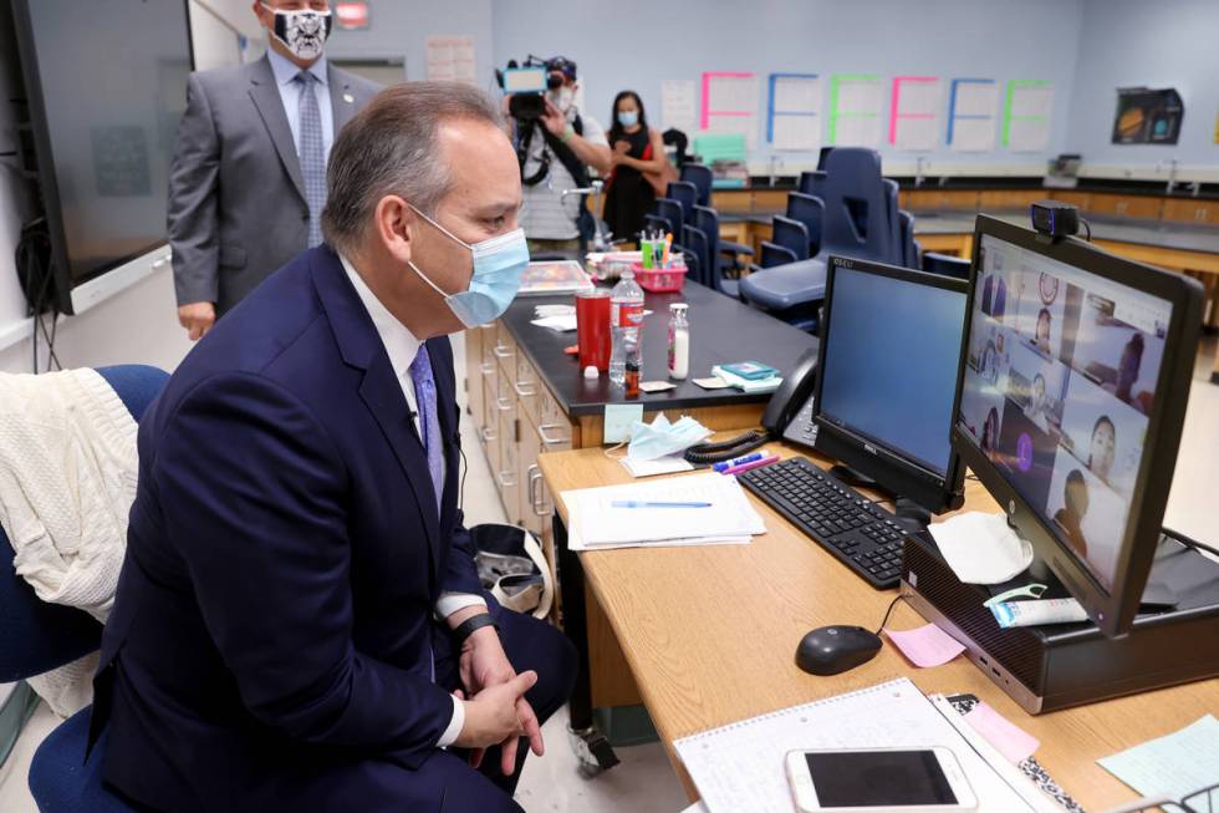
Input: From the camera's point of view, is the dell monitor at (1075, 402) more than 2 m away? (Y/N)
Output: N
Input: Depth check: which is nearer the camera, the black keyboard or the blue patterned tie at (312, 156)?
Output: the black keyboard
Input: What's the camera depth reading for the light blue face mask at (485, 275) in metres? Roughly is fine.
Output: 1.3 m
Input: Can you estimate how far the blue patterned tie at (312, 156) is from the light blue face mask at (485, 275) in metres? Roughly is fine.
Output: 1.3 m
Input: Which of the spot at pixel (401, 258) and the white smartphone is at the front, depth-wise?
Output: the white smartphone
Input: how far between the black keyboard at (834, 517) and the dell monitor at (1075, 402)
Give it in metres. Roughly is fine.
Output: 0.5 m
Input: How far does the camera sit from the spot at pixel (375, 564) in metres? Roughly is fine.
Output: 1.2 m
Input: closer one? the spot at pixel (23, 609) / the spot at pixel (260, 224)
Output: the spot at pixel (23, 609)
